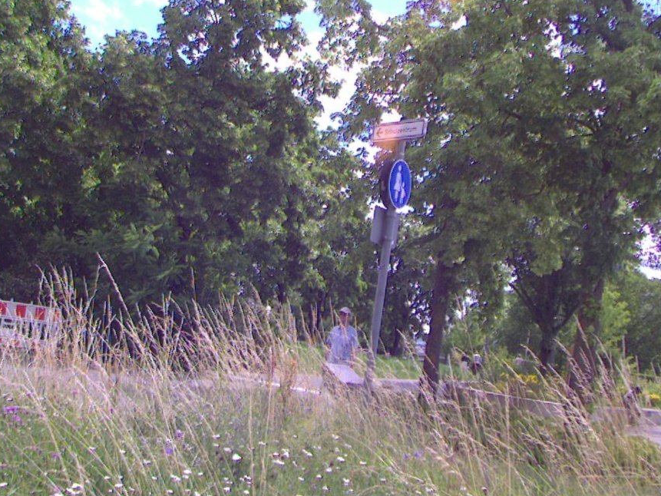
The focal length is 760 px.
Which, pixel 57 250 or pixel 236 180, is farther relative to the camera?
pixel 236 180

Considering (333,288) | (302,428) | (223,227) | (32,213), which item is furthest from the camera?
(333,288)

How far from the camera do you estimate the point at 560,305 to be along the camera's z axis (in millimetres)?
28055

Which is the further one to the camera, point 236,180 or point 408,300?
point 408,300

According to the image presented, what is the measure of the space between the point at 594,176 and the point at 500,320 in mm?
7191

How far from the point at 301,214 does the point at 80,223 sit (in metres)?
5.42

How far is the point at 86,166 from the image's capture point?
17434 millimetres

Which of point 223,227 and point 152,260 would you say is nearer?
point 152,260

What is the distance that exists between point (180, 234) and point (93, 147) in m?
3.34

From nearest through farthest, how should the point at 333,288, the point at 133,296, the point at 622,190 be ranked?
the point at 622,190
the point at 133,296
the point at 333,288

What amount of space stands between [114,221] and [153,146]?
197 cm

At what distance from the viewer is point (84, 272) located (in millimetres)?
19170

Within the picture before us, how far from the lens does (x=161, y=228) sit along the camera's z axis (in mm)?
17066

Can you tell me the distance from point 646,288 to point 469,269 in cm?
6445

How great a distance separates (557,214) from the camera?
50.1 feet

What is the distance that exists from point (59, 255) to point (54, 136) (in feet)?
9.99

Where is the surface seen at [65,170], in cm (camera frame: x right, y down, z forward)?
(-606, -170, 1712)

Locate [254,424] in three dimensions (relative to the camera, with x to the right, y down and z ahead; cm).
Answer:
(-56, 125, 549)

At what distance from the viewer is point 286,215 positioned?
19.0m

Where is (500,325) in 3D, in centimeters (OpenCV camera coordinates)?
(411, 185, 1878)

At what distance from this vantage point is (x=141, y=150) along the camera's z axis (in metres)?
17.2

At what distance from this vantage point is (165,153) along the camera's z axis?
58.6 ft

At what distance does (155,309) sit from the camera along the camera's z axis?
1662 cm
